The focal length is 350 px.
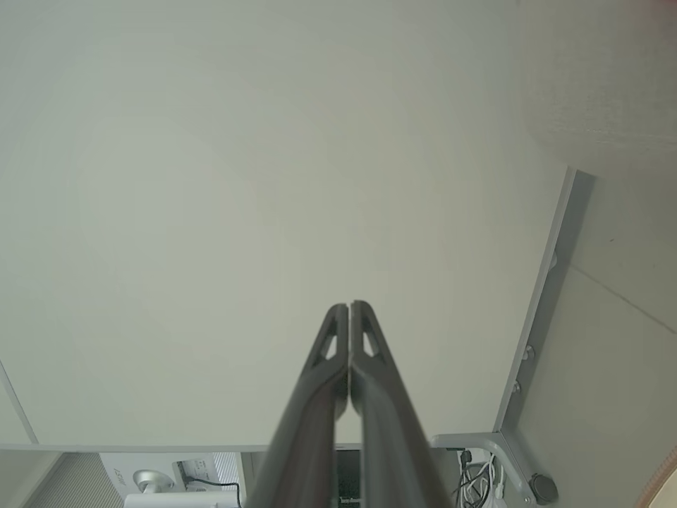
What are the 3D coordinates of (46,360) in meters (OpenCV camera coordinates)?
(-0.623, 0.227, 0.719)

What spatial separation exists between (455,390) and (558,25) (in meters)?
0.763

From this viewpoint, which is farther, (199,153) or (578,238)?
(578,238)

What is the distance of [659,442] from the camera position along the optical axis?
0.494 m

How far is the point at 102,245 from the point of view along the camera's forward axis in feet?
2.146

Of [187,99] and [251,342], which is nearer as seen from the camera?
[187,99]

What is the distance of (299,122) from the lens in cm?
61.2

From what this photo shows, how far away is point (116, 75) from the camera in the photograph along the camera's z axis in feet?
1.871

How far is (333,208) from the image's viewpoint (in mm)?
661

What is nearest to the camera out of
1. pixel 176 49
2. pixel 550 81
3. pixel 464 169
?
pixel 550 81

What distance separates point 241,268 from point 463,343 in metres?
0.518

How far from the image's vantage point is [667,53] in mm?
173

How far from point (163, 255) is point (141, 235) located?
5.1 centimetres

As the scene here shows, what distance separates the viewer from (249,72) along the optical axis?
0.584m

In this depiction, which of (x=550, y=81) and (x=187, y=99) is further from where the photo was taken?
(x=187, y=99)

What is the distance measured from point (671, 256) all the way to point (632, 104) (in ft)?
1.522

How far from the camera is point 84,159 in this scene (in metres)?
0.606

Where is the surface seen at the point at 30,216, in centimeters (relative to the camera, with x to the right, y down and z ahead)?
(-55.2, -6.6, 62.5)

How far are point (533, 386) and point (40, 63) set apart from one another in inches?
46.59

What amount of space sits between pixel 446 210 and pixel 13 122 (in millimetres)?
757

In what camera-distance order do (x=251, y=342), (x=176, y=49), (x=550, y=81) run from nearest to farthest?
1. (x=550, y=81)
2. (x=176, y=49)
3. (x=251, y=342)

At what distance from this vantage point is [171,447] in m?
0.833

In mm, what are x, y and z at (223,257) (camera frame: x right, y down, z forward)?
(-224, 8, 680)
